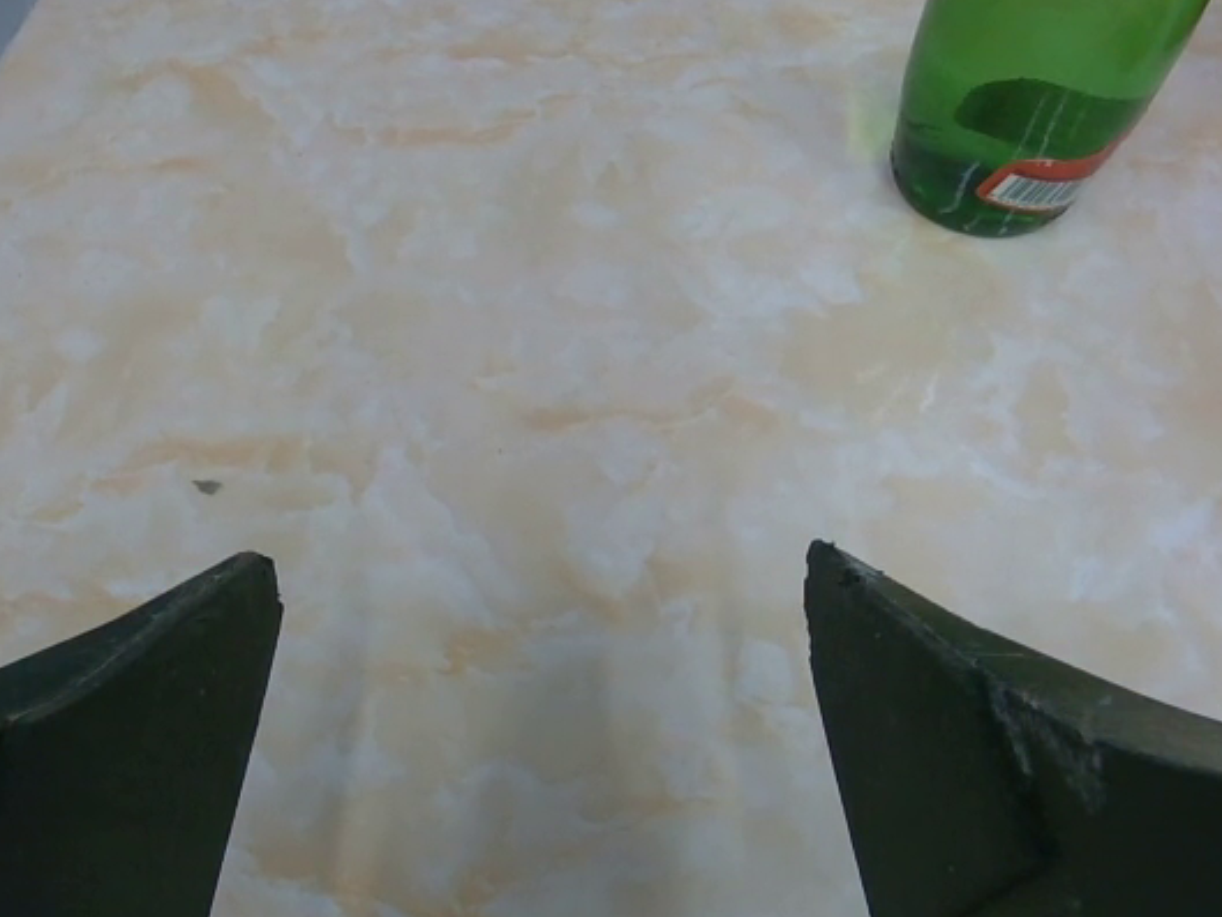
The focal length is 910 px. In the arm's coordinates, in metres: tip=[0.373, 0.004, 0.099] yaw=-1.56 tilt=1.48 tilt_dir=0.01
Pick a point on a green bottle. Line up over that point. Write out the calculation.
Green bottle: at (1063, 10)
Where the gripper would land: (553, 731)
Gap right in the image ≈ 0.134 m
Gap up in the image ≈ 0.152 m
Image right, in the arm's axes = (cos(yaw), sin(yaw)) = (cos(-1.56), sin(-1.56)) = (0.011, -1.000)
Image up, in the arm's axes = (-sin(yaw), cos(yaw)) = (1.000, 0.011)
Move = gap right × image right + gap up × image up = 0.134 × (0.011, -1.000) + 0.152 × (1.000, 0.011) = (0.153, -0.132) m
Target = tip + move = (0.373, 0.004) + (0.153, -0.132) = (0.526, -0.128) m
Length of the move = √(0.153² + (-0.132)²) = 0.202 m
Lined up before the move (within 0.02 m)? 0.202 ≥ 0.02, so no
